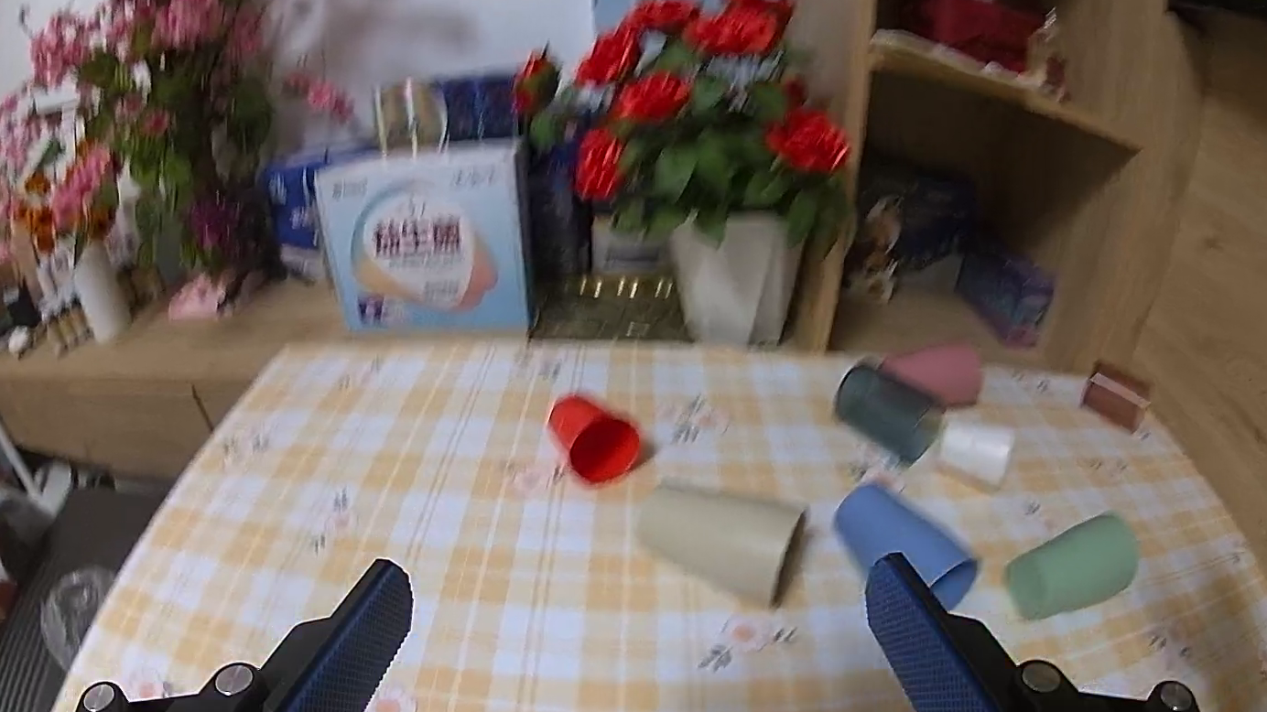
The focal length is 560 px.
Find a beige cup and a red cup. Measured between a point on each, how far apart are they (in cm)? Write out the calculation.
Beige cup: at (728, 540), depth ≈ 35.1 cm
Red cup: at (601, 445), depth ≈ 48.2 cm
Gap across the image ≈ 10.3 cm
Depth gap = 48.2 - 35.1 = 13.1 cm
Distance = √(gap across the image² + depth gap²) = √(10.3² + 13.1²) = 16.7 cm
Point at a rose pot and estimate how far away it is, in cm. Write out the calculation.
Location: (738, 287)
Edges: (679, 283), (795, 276)
Size in the image = √((795 - 679)² + (283 - 276)²) = 116 px
Physical size ≈ 13.6 cm
Distance from the camera = focal length · physical size / size in the image = 560 · 13.6 / 116 = 65.7 cm
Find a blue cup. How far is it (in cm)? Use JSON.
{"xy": [875, 523], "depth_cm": 36.5}
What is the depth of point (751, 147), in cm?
46.7
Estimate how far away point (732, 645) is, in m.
0.345
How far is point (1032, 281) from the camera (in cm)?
67.3
